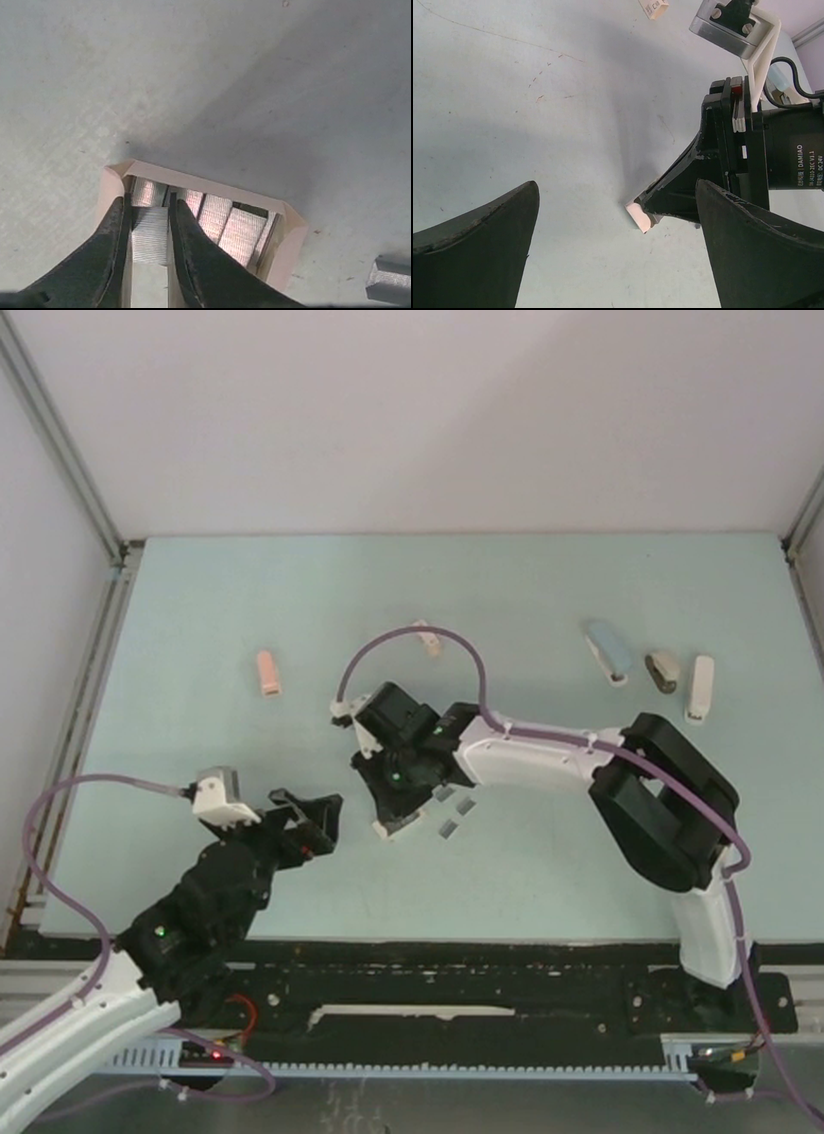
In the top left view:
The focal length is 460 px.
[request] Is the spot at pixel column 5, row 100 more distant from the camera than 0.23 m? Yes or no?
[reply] No
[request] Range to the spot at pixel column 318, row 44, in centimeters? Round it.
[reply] It's roughly 14 cm from the lens.
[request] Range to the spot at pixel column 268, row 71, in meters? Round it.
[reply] About 0.14 m from the camera.
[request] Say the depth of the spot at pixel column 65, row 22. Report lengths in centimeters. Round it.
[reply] It's about 15 cm away.
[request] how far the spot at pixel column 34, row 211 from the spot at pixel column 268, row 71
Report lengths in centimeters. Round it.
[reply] Roughly 11 cm.
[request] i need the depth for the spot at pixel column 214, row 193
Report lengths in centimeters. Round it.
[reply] About 15 cm.
